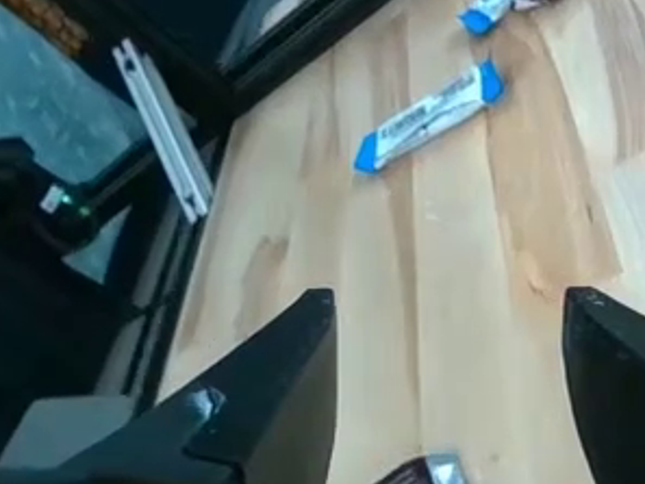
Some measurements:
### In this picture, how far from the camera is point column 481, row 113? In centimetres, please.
Close to 34.3cm.

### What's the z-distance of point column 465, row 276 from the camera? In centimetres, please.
Looks like 28.4cm.

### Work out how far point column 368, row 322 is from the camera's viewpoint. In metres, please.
0.315m.

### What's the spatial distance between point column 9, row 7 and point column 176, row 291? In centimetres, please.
Best guess: 295.9cm.

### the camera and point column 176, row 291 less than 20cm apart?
no

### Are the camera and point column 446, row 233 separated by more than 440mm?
no

